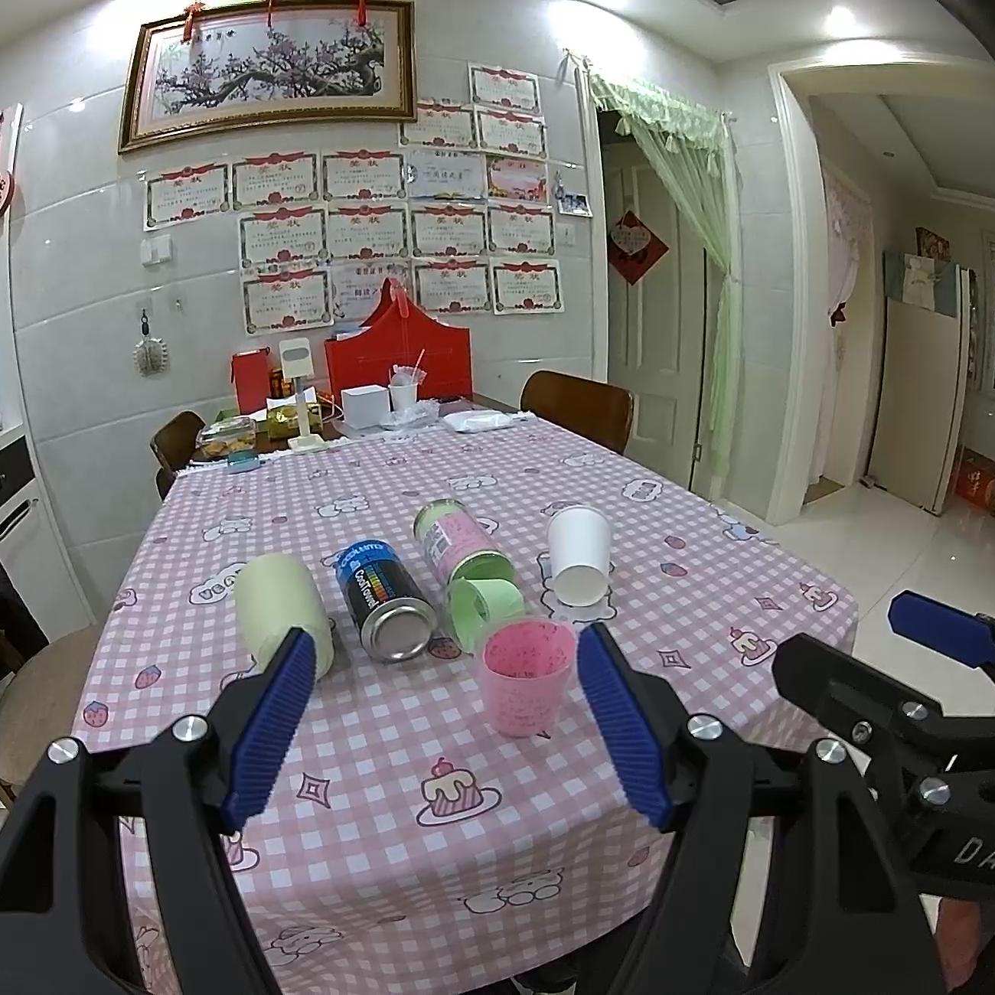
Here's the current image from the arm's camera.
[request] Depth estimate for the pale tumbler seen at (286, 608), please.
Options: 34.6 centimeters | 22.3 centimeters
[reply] 34.6 centimeters
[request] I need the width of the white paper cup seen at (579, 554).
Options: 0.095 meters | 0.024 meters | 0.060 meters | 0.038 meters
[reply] 0.060 meters
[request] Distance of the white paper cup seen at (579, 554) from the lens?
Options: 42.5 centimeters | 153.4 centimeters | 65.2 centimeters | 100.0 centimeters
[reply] 42.5 centimeters
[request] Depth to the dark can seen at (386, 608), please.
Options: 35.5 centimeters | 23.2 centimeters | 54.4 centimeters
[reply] 35.5 centimeters
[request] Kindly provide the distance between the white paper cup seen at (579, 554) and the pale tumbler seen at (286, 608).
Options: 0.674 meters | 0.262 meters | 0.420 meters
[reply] 0.262 meters
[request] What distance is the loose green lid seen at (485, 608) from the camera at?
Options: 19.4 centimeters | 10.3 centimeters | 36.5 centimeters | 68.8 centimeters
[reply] 36.5 centimeters
